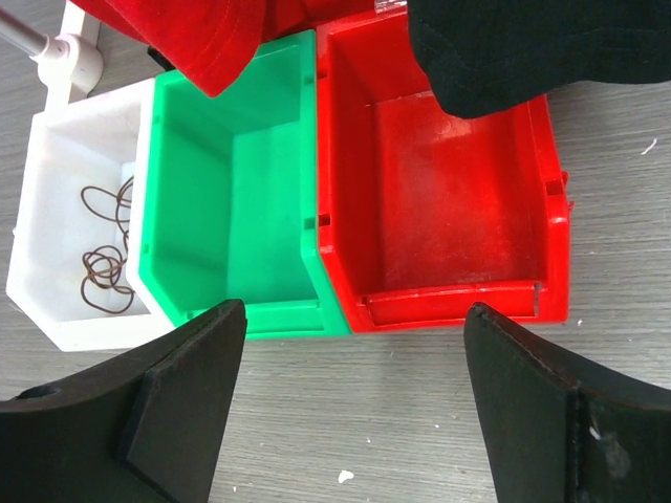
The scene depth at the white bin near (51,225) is 35.5 cm.
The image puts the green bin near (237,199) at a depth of 36.3 cm.
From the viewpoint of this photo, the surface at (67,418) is 6.2 cm away.
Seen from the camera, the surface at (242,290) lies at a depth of 34.2 cm.
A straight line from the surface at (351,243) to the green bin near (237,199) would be 14.3 cm long.
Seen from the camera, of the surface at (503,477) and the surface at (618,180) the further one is the surface at (618,180).
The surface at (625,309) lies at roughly 24.2 cm from the camera.
